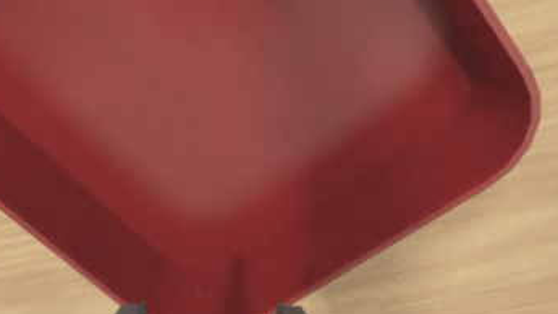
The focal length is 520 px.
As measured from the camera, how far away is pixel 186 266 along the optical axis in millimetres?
321

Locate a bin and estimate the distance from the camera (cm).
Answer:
(178, 49), 25.2 cm

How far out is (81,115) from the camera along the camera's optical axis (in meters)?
0.264

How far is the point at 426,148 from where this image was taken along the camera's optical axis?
285 mm

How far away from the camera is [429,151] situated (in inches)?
11.11

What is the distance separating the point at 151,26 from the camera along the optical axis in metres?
0.244

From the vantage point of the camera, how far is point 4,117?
0.850ft

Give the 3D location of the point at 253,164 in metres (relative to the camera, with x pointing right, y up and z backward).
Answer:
(-0.015, -0.003, -0.290)

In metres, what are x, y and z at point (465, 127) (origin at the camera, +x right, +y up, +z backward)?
(0.091, 0.016, -0.276)

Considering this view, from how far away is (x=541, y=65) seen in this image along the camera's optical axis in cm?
28.1

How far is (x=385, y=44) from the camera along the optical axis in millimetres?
263
